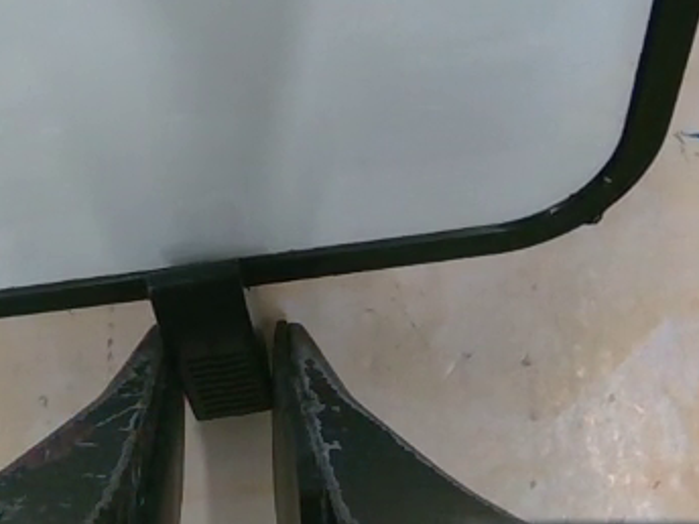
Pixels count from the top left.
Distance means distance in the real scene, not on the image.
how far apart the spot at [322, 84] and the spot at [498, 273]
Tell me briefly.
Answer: Roughly 7.3 centimetres in a straight line.
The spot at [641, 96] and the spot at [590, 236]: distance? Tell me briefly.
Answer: Best guess: 6.0 centimetres.
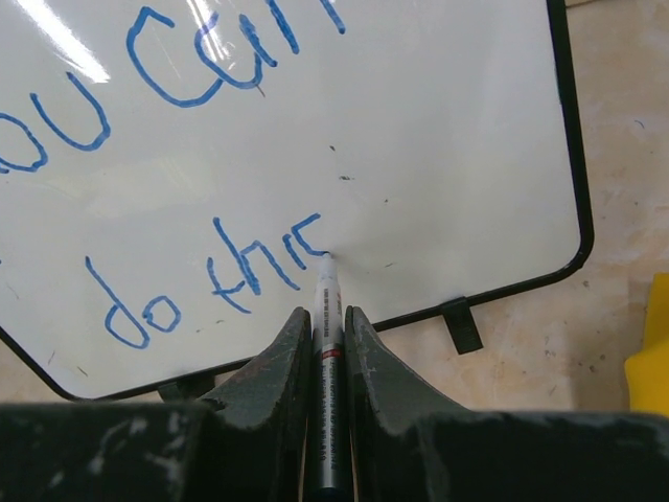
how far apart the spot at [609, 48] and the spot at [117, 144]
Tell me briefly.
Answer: Roughly 28.3 centimetres in a straight line.
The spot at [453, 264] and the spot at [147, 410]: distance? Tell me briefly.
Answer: Best guess: 17.9 centimetres.
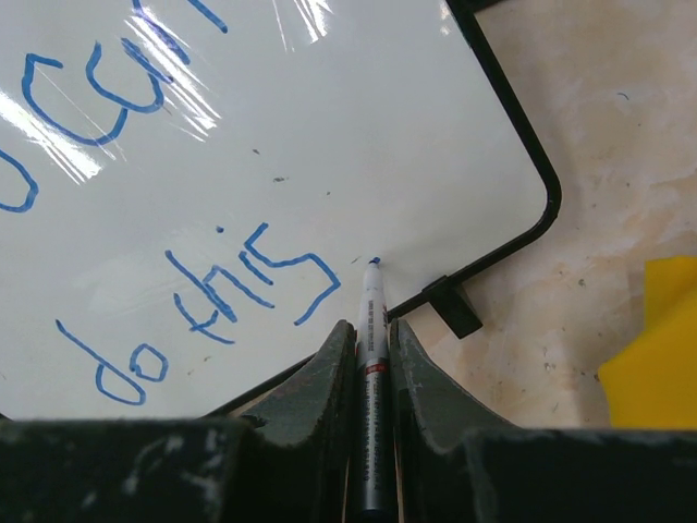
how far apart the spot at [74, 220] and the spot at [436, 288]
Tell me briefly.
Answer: Roughly 15.3 centimetres in a straight line.
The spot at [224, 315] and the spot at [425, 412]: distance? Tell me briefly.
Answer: Best guess: 15.9 centimetres.
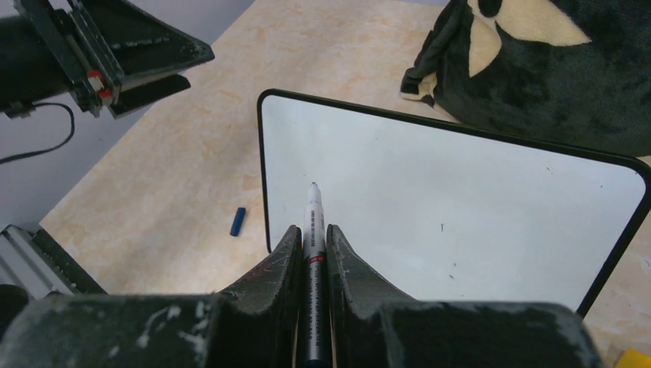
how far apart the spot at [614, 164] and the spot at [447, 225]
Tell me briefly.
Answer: Roughly 11.1 centimetres in a straight line.
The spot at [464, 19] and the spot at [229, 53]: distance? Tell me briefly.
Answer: Best guess: 49.1 centimetres.
